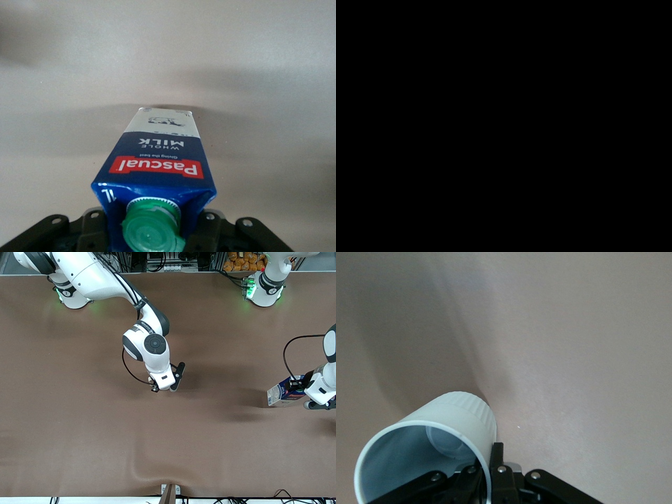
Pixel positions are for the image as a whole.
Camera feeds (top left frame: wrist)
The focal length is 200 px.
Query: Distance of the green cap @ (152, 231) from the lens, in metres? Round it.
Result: 0.11 metres from the camera.
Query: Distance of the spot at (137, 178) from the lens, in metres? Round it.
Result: 0.12 metres from the camera.
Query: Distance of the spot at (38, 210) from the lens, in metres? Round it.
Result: 0.40 metres from the camera.
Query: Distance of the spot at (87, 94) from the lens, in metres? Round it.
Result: 0.34 metres from the camera.
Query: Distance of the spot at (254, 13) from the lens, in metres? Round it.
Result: 0.30 metres from the camera.
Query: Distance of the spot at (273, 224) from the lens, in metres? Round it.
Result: 0.42 metres from the camera.
